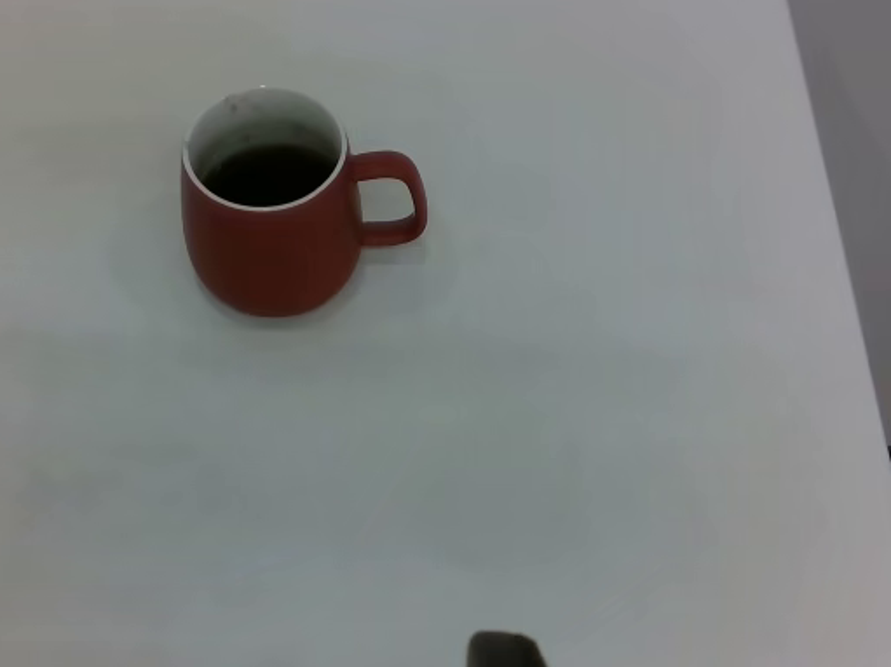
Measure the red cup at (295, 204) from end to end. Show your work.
True size ≈ 11.0 cm
Opposite edges: (222, 101), (348, 279)
Size in the image = √((348 - 222)² + (279 - 101)²) = 218 px
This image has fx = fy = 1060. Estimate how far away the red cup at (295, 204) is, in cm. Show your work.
Depth = focal length · true size / size in the image = 1060 · 11.0 / 218 = 53.5 cm
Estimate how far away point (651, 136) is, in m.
0.626
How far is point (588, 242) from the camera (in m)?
0.587
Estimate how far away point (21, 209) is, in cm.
59.0
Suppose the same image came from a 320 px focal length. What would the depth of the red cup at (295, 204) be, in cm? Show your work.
Depth = focal length · true size / size in the image = 320 · 11.0 / 218 = 16.1 cm
